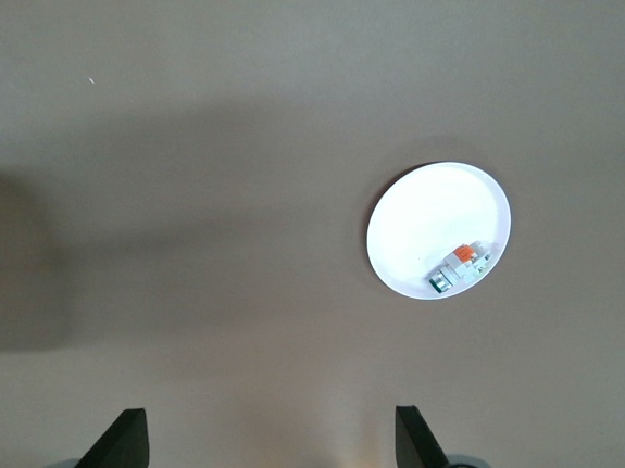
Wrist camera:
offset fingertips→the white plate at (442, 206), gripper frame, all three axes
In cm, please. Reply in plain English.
To get to the white plate at (442, 206): 19.6 cm to the right, 8.7 cm up and 37.8 cm forward.
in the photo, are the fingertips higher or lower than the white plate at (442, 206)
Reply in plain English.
In the photo, the fingertips appear lower than the white plate at (442, 206).
